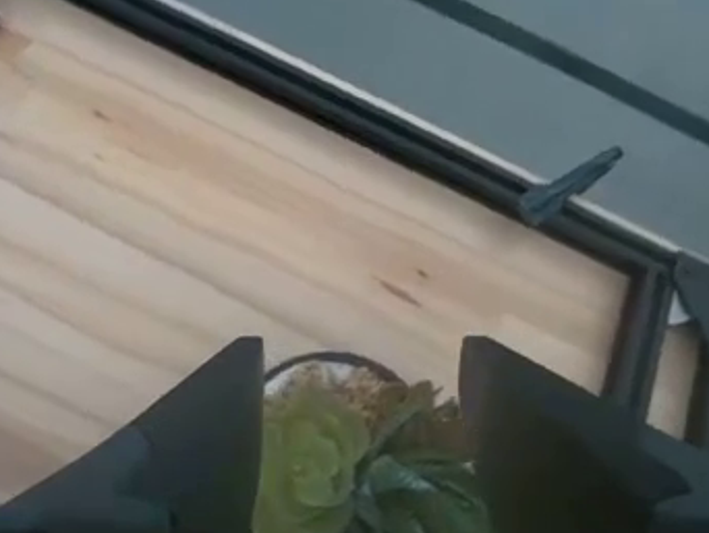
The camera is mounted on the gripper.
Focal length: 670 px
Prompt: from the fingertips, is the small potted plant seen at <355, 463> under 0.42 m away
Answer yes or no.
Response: Yes

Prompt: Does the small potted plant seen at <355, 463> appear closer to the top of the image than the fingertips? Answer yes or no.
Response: No

